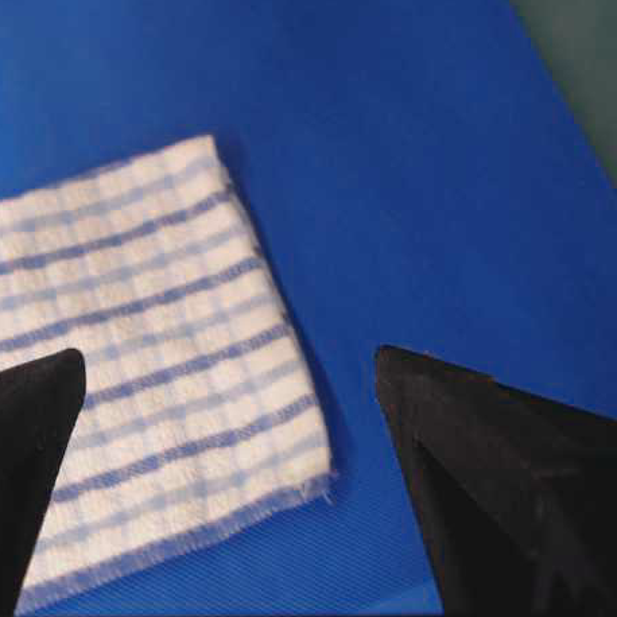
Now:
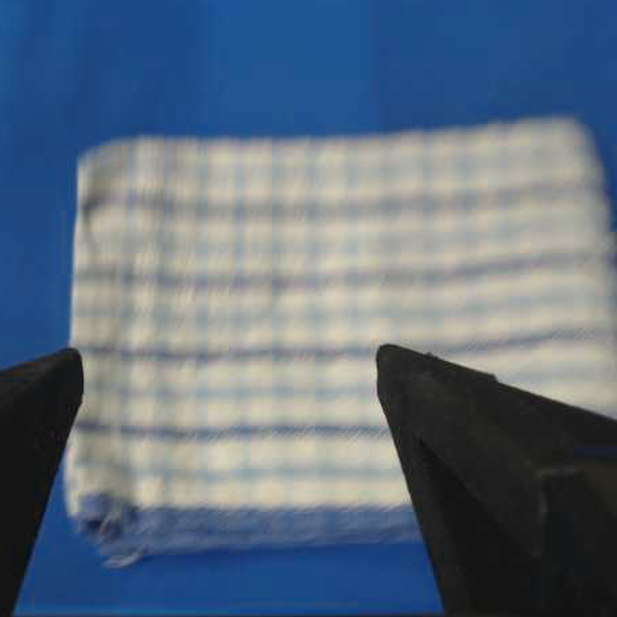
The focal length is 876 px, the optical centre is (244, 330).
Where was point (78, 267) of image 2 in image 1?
out of view
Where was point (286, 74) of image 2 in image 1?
out of view
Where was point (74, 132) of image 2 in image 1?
out of view
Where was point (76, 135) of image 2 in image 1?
out of view
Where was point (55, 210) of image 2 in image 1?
out of view
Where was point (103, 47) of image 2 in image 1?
out of view
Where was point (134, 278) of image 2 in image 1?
out of view
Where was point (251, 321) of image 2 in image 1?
out of view
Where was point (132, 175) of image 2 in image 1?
out of view
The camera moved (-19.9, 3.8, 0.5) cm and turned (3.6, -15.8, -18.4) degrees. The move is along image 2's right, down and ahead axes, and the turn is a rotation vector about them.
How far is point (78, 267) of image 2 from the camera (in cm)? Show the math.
In image 1: out of view, so can't triangulate
Depth ≈ 30.1 cm
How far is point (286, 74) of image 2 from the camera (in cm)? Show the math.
In image 1: out of view, so can't triangulate
Depth ≈ 34.4 cm
